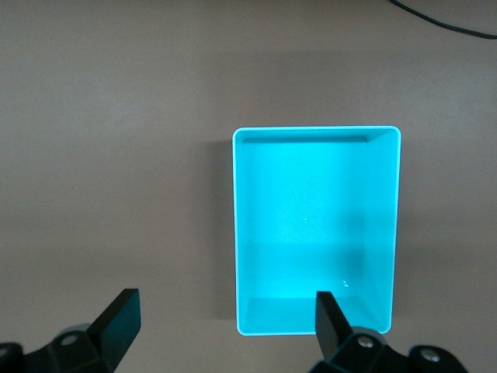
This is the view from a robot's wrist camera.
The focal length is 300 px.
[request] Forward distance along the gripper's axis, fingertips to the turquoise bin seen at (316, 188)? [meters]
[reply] 0.377 metres
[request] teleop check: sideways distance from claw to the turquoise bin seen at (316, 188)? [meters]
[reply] right 0.132 metres
